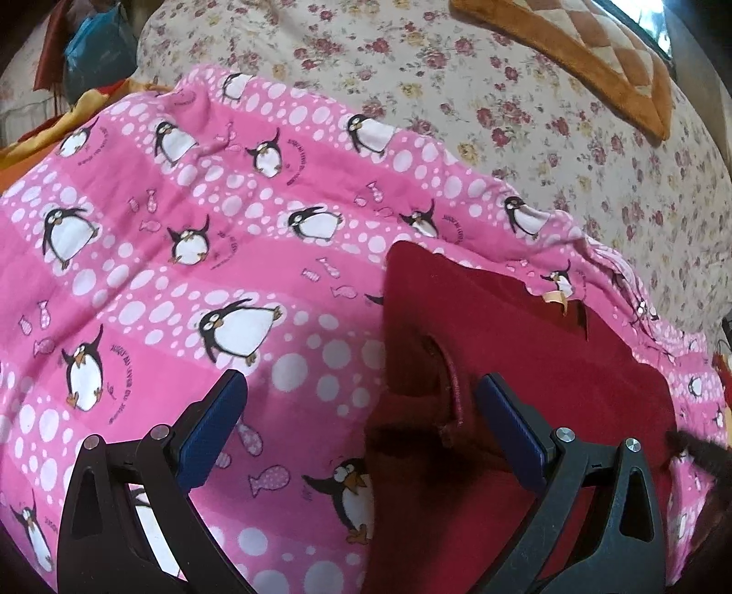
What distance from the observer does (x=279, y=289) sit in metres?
0.19

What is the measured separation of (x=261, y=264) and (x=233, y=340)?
0.07 metres

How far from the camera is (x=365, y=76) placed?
26.6cm

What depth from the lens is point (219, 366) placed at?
0.458 feet

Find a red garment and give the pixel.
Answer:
(525, 365)

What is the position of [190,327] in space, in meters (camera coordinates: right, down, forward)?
(-0.110, 0.018, 0.155)

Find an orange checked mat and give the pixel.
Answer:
(594,60)

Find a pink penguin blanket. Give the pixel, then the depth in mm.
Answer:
(182, 238), 206 mm

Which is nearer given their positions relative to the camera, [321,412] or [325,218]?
[321,412]

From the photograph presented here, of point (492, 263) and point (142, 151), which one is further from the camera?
point (492, 263)

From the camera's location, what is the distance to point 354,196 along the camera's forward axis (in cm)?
28.4

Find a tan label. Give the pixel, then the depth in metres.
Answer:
(555, 299), 0.252 metres

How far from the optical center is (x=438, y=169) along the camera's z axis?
25.8cm

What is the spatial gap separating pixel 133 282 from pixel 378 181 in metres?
0.25

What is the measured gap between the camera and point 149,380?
0.12 metres

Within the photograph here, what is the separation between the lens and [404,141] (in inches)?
9.88

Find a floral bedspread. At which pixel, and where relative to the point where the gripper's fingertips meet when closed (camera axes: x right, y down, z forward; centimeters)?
(525,114), offset (19.8, -25.9, 11.2)

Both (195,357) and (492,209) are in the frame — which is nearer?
(195,357)

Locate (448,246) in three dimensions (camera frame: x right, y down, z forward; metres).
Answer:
(0.090, -0.055, 0.282)

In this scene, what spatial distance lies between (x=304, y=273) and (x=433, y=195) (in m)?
0.16

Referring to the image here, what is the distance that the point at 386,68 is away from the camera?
25.9 cm

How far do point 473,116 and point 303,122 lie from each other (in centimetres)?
19.4
